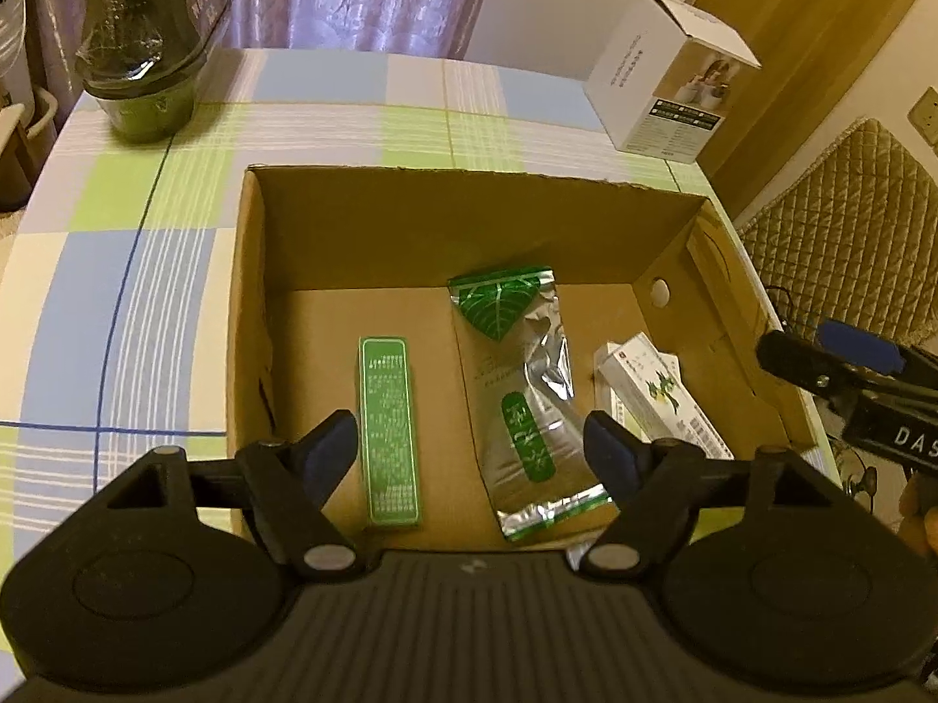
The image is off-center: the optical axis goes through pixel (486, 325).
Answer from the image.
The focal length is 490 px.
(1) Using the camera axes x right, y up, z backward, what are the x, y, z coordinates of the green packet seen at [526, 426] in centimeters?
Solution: (3.1, -7.6, -30.4)
